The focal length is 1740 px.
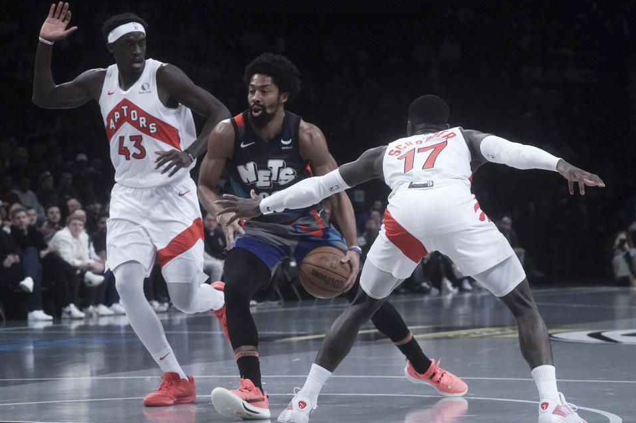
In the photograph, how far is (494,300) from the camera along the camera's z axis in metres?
25.0

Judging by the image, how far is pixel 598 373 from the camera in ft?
36.2

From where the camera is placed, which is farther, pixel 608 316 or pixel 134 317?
pixel 608 316

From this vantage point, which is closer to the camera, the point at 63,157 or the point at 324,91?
the point at 63,157

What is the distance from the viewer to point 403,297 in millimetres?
27966

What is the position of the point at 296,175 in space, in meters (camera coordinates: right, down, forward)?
(-0.12, -0.21, 10.00)

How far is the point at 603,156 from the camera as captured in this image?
1529 inches

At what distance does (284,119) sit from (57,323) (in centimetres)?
1117

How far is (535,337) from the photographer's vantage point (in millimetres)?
7788

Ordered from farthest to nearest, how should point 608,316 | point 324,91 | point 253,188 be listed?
point 324,91, point 608,316, point 253,188

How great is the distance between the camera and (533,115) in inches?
1488

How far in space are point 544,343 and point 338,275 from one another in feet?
6.24

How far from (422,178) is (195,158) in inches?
96.7

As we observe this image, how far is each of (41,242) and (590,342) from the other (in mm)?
9320

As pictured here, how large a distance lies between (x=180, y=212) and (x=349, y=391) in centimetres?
146

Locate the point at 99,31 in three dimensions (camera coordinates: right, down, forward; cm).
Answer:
(-407, -336, 3236)

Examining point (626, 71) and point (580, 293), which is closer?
point (580, 293)

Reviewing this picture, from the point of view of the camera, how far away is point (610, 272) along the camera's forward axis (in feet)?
116

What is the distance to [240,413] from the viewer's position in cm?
846

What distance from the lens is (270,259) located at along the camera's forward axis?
31.5 feet

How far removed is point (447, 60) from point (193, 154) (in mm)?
28562

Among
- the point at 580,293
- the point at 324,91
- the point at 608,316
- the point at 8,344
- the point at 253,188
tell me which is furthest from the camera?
the point at 324,91

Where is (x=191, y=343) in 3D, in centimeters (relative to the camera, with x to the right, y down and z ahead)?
(-117, 122, 1610)
